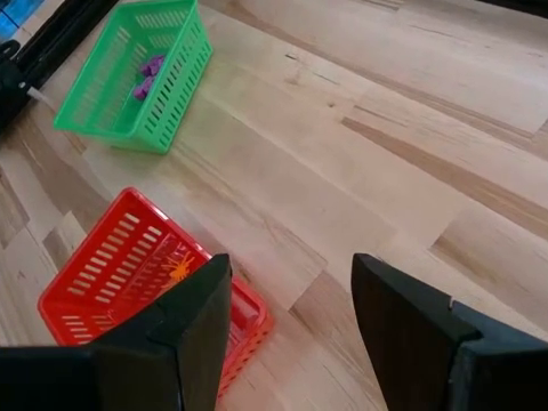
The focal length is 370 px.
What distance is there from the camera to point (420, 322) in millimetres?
69

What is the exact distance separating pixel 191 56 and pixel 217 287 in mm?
320

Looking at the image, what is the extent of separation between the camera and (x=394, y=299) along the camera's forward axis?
7.8cm

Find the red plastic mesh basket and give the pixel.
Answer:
(130, 285)

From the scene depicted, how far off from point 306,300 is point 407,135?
0.456ft

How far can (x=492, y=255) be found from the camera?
22.2 cm

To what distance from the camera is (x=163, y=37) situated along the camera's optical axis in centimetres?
38.1

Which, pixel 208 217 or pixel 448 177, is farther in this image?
pixel 208 217

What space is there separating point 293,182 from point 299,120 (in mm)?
57

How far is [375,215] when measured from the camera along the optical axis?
0.26 m

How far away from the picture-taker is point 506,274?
21.6 cm

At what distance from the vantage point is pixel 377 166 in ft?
0.89

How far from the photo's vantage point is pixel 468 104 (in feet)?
0.86

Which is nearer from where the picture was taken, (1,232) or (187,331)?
(187,331)

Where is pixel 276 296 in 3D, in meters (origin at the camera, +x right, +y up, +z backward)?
(0.002, -0.064, -0.262)

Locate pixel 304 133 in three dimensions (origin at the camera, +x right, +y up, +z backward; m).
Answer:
(0.025, 0.060, -0.305)

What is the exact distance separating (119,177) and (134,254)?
0.10m

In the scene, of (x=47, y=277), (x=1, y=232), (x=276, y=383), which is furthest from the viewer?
(x=1, y=232)
